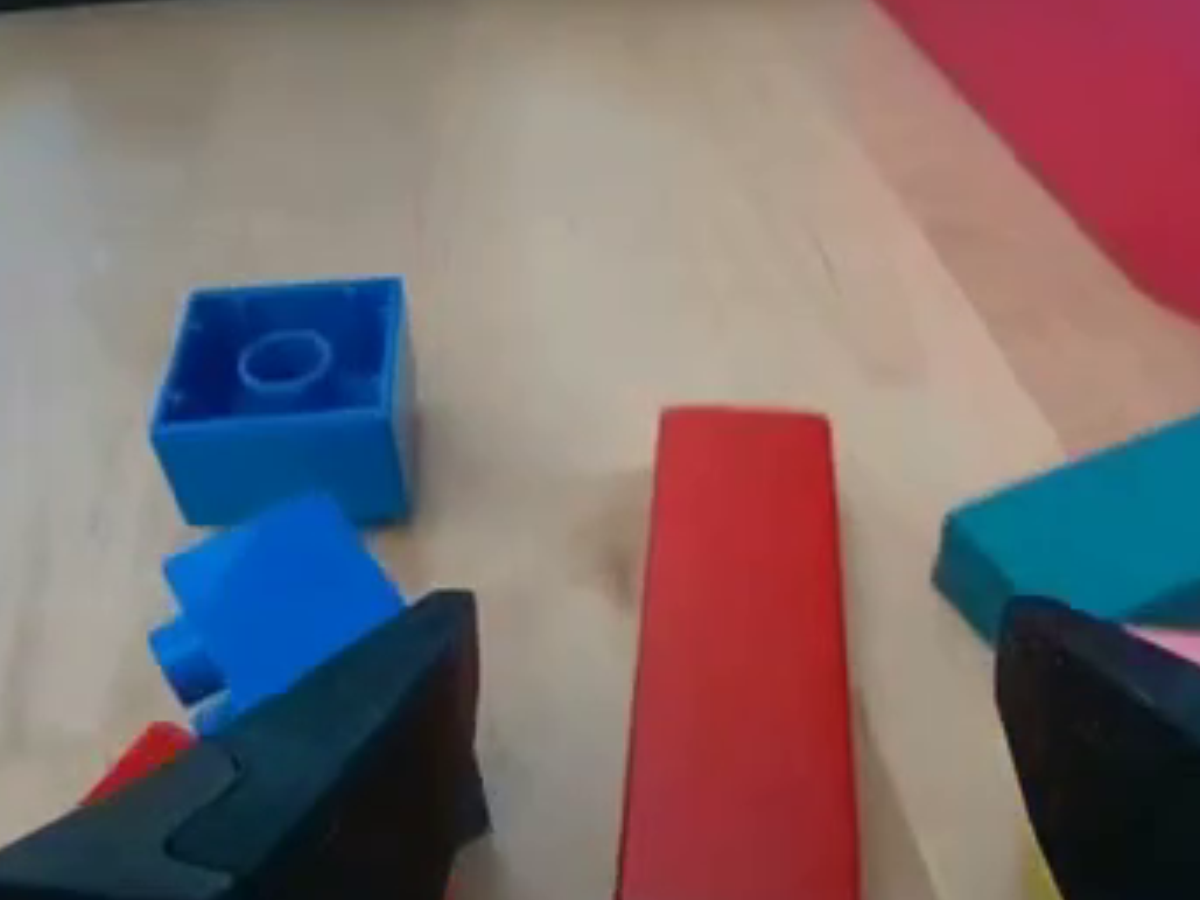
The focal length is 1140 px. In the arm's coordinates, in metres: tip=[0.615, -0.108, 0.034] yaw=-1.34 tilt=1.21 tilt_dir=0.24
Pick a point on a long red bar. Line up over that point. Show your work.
Long red bar: pixel (736, 684)
Going straight down, the gripper lands at: (727, 773)
Offset right in the picture ≈ 0.002 m
Offset up in the picture ≈ 0.011 m
Picture right, in the arm's axes = (cos(yaw), sin(yaw)) = (cos(-1.34), sin(-1.34)) = (0.229, -0.973)
Picture up, in the arm's axes = (-sin(yaw), cos(yaw)) = (0.973, 0.229)
Move = offset right × picture right + offset up × picture up = 0.002 × (0.229, -0.973) + 0.011 × (0.973, 0.229) = (0.011, 0.001) m
Goal = tip + move = (0.615, -0.108) + (0.011, 0.001) = (0.626, -0.107) m
Length of the move = √(0.011² + 0.001²) = 0.011 m
Lined up before the move (within 0.02 m)? 0.011 < 0.02, so yes
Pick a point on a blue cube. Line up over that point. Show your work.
Blue cube: pixel (281, 404)
Going straight down, the gripper lands at: (727, 773)
Offset right in the picture ≈ -0.058 m
Offset up in the picture ≈ 0.053 m
Picture right, in the arm's axes = (cos(yaw), sin(yaw)) = (cos(-1.34), sin(-1.34)) = (0.229, -0.973)
Picture up, in the arm's axes = (-sin(yaw), cos(yaw)) = (0.973, 0.229)
Move = offset right × picture right + offset up × picture up = -0.058 × (0.229, -0.973) + 0.053 × (0.973, 0.229) = (0.038, 0.069) m
Goal = tip + move = (0.615, -0.108) + (0.038, 0.069) = (0.653, -0.039) m
Length of the move = √(0.038² + 0.069²) = 0.079 m
Lined up before the move (within 0.02 m)? 0.079 ≥ 0.02, so no
